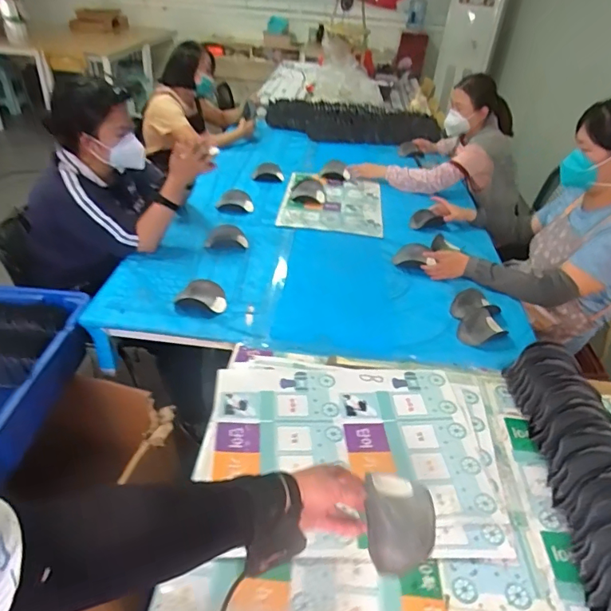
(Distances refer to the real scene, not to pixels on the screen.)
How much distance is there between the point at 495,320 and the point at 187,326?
875 mm

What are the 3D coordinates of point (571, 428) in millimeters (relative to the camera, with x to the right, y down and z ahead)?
(527, 244, 958)

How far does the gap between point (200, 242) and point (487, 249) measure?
3.541ft

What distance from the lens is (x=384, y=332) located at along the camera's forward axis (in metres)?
1.32

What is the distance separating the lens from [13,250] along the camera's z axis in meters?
1.72

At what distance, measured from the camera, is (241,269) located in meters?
1.56

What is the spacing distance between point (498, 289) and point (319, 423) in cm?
77.4

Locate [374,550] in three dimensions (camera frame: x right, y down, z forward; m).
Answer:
(0.098, 0.347, 0.684)

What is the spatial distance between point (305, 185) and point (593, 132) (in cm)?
108.1

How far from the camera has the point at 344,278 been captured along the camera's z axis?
4.975ft

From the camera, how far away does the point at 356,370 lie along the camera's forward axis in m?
1.18

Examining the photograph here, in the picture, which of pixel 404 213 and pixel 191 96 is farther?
pixel 191 96

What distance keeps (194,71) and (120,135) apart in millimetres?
1247

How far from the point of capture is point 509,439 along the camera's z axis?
1054 millimetres

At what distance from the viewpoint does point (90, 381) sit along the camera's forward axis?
4.388ft

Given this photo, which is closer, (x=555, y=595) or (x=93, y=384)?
(x=555, y=595)

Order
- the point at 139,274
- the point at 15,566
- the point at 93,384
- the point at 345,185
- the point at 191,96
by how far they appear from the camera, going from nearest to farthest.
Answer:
the point at 15,566 → the point at 93,384 → the point at 139,274 → the point at 345,185 → the point at 191,96

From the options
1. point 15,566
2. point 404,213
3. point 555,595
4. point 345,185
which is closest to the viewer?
point 15,566

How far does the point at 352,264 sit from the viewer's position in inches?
62.15

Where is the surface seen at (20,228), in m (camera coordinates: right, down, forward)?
(-1.007, -0.272, 1.706)

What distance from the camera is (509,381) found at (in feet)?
3.77

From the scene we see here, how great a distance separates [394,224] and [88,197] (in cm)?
112.3
